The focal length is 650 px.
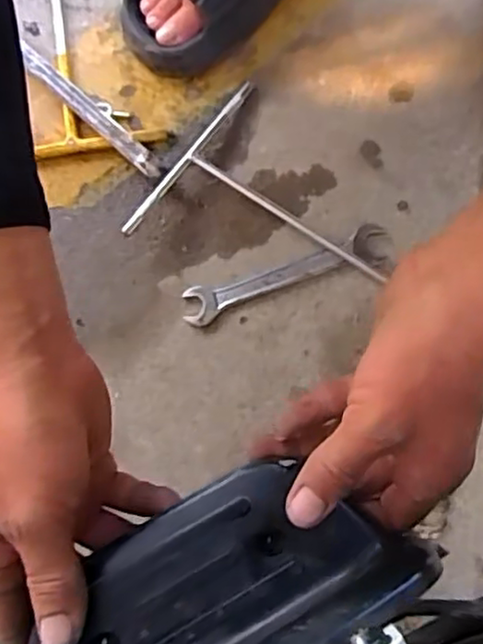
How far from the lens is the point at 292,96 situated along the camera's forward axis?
642 mm

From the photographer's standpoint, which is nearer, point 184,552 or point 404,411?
point 404,411

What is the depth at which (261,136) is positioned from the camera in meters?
0.64

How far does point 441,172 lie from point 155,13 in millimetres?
314

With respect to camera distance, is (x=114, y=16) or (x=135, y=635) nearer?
(x=135, y=635)

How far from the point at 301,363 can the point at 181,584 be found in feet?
1.00

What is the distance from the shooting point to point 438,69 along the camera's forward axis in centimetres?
62.8

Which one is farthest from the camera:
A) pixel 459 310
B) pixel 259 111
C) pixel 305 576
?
pixel 259 111

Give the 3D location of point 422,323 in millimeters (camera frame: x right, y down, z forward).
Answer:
(73, 1, 257)

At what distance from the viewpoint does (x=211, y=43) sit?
2.086 ft

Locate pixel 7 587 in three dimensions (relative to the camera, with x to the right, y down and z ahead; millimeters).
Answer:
(-103, 119, 304)

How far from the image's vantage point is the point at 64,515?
0.952 ft

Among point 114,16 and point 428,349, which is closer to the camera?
point 428,349

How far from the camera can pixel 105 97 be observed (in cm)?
65.3

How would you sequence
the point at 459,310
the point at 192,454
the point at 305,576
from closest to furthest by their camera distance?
the point at 459,310
the point at 305,576
the point at 192,454

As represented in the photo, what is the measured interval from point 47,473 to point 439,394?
6.55 inches

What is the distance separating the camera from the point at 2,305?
0.985ft

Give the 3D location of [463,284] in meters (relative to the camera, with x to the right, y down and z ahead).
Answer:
(0.089, -0.015, 0.254)

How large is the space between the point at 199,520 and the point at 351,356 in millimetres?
302

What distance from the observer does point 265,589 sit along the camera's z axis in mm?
293

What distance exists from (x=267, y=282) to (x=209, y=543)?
0.33 meters

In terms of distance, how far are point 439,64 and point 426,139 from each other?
0.270 feet

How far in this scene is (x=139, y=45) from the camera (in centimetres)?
64.1
